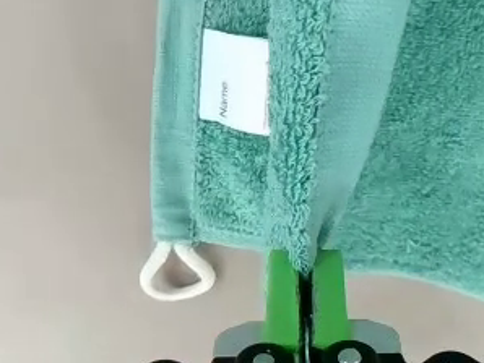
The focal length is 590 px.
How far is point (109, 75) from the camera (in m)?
0.203
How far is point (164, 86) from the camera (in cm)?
19.9
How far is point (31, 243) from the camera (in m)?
0.234
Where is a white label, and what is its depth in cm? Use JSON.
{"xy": [234, 80], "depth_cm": 19.6}
